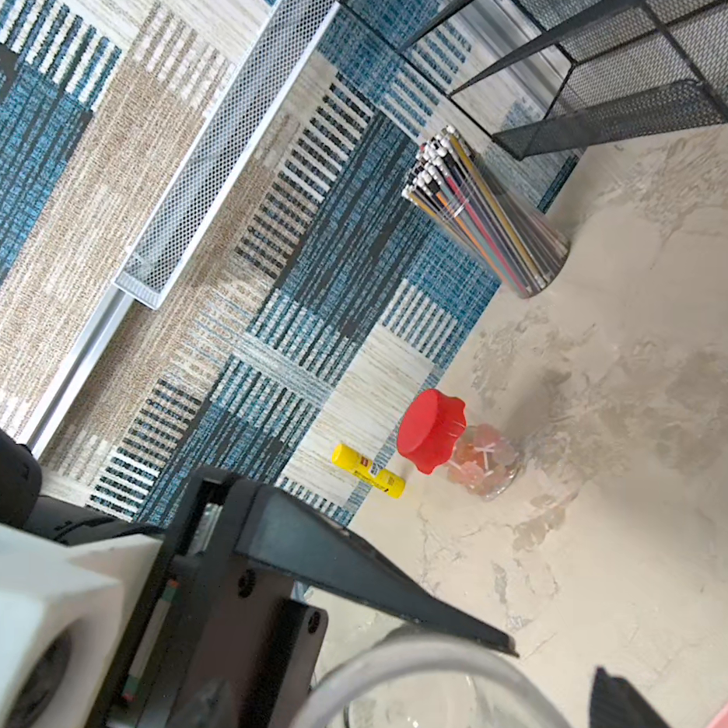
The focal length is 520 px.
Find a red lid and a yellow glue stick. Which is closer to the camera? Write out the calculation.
Red lid: at (432, 428), depth ≈ 45.2 cm
Yellow glue stick: at (358, 464), depth ≈ 64.5 cm
Comparison: 45.2 < 64.5
Closer to the camera: red lid
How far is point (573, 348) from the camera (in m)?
0.518
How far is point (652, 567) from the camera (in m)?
0.339
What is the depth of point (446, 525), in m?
0.551
